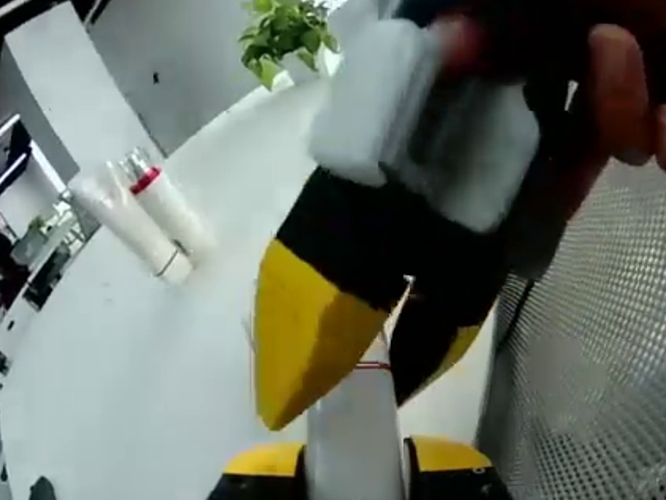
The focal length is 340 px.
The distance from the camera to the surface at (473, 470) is 7 centimeters.
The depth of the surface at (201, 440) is 21 centimeters.
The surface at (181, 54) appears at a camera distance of 247 centimeters.
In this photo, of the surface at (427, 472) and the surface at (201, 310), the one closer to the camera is the surface at (427, 472).
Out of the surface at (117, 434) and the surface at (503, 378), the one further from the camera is the surface at (117, 434).
